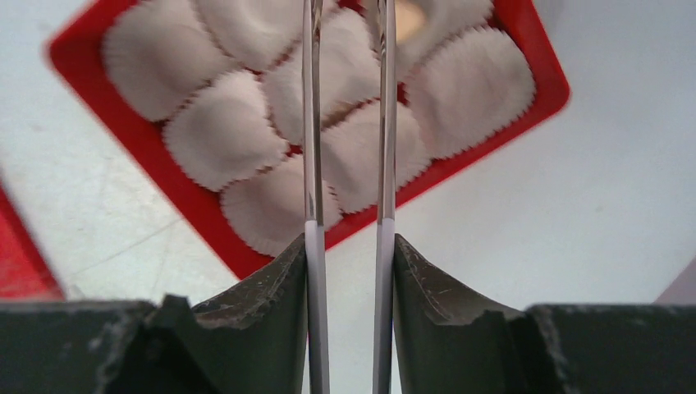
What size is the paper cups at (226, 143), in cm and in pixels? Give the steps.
Actual size ≈ 6.9 cm
Edge pixels: (201, 90), (244, 179)
Size in pixels = √((244 - 201)² + (179 - 90)²) = 99 px
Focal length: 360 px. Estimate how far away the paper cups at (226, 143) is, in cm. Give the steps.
Depth = focal length × actual size / size in pixels = 360 × 6.9 / 99 = 25.1 cm
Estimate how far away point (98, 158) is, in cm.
28.6
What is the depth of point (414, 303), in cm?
8.4
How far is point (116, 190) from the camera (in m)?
0.29
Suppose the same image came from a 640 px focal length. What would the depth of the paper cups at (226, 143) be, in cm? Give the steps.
Depth = focal length × actual size / size in pixels = 640 × 6.9 / 99 = 44.6 cm
